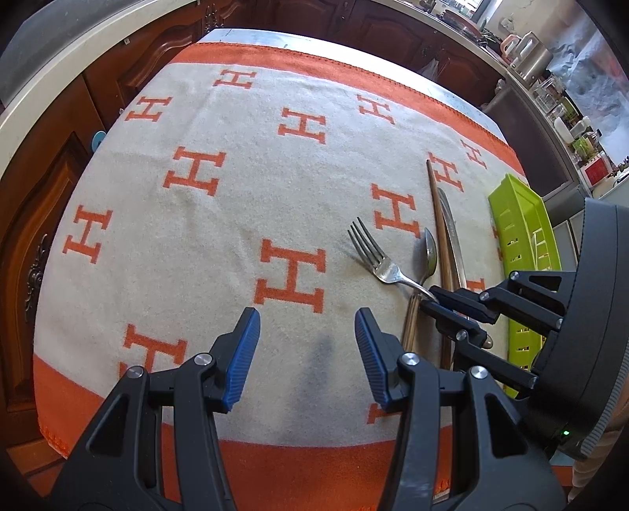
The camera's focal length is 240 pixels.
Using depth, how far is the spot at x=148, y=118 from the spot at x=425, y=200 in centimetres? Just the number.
29.6
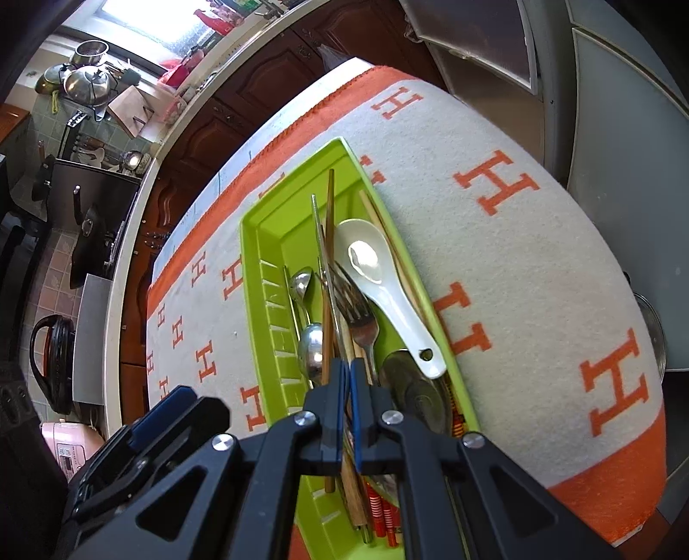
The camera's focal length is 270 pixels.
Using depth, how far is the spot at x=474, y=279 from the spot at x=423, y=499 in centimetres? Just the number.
12.9
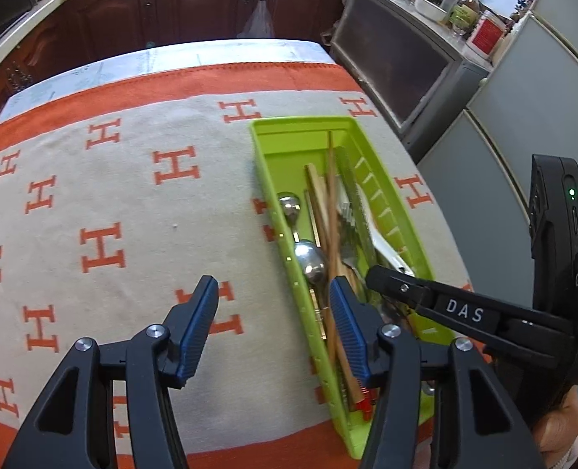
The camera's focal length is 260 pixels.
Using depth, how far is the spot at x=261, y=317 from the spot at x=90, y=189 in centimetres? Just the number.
21.1
